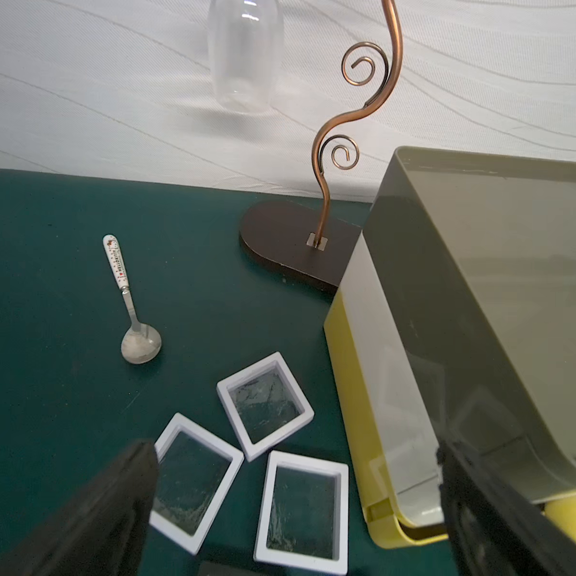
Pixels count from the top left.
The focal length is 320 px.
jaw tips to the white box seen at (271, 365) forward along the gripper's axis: 19.2 cm.
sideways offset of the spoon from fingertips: Left 15.3 cm.
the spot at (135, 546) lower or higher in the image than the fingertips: Lower.
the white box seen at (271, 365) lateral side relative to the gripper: Left.
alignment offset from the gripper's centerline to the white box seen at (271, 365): Left 2.6 cm; down 13.0 cm.
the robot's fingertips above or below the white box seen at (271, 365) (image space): Below.
